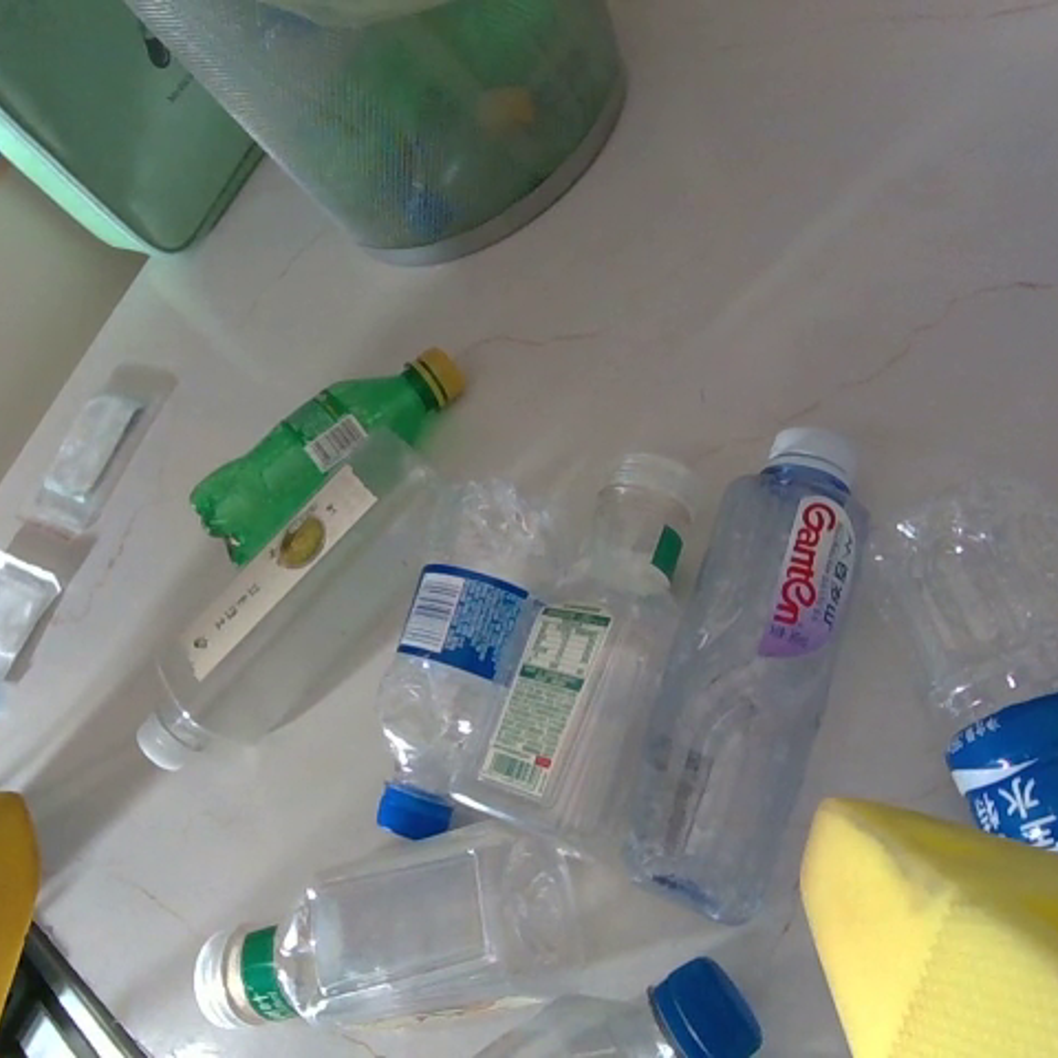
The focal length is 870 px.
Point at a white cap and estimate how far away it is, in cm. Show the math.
Position in the image: (801, 446)
Opposite edges: (775, 441), (855, 463)
Apparent size = √((855 − 775)² + (463 − 441)²) = 83 px
Physical size ≈ 3.0 cm
Distance from the camera = focal length × physical size / apparent size = 870 × 3.0 / 83 = 31.4 cm
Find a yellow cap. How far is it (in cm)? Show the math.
Position in the image: (435, 364)
Opposite edges: (426, 350), (455, 397)
Apparent size = √((455 − 426)² + (397 − 350)²) = 55 px
Physical size ≈ 3.0 cm
Distance from the camera = focal length × physical size / apparent size = 870 × 3.0 / 55 = 47.5 cm
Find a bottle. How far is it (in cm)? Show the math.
Position in the image: (732, 721)
Opposite edges: (679, 896), (823, 431)
Apparent size = √((823 − 679)² + (896 − 431)²) = 487 px
Physical size ≈ 17.9 cm
Distance from the camera = focal length × physical size / apparent size = 870 × 17.9 / 487 = 32.0 cm
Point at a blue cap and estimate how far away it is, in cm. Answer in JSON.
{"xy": [704, 1012], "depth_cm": 26.6}
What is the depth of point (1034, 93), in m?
0.40
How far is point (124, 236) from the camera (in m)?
0.70
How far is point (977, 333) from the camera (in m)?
0.36
